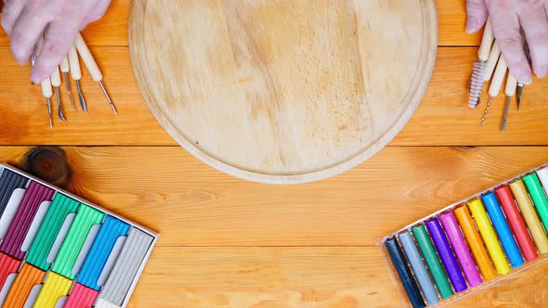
Estimate how far from the lens the red plasticine stick at (516, 223) is. Answer in a sentence. -> The photo places the red plasticine stick at (516, 223) at a depth of 806 mm.
How much distance separates the camera from the metal tipped tool at (495, 84)? Answer in a sentence. -> In camera coordinates, the metal tipped tool at (495, 84) has a depth of 798 mm.
Please tell me the depth of the sculpting tool at (480, 66) as seen from the camera. Answer in a sentence. -> The distance from the camera to the sculpting tool at (480, 66) is 803 mm.
What depth does the camera see pixel (172, 258) at? Answer in a sentence. -> Relative to the camera, pixel (172, 258) sits at a depth of 827 mm.
Need depth of pixel (168, 154) from the camera. Answer in a sentence. -> Pixel (168, 154) has a depth from the camera of 817 mm.
Let me check the distance from the sculpting tool at (480, 66) to the metal tipped tool at (495, 84). Answer in a sentence. -> The distance of the sculpting tool at (480, 66) from the metal tipped tool at (495, 84) is about 23 mm.
How much distance separates the camera from pixel (195, 199)? Answer in a sentence. -> The camera's distance to pixel (195, 199) comes out to 823 mm.
